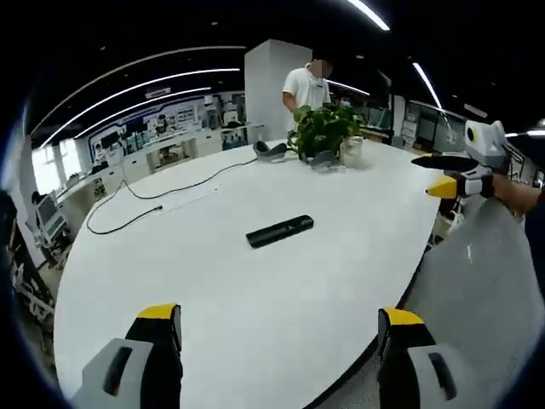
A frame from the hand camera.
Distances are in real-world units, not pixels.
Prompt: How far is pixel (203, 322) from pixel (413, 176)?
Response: ~95.9 centimeters.

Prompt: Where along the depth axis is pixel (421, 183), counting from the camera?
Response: ~62.7 centimeters.

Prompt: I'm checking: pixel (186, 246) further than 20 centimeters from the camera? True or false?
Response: True.

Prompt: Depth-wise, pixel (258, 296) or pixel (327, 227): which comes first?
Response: Pixel (258, 296).

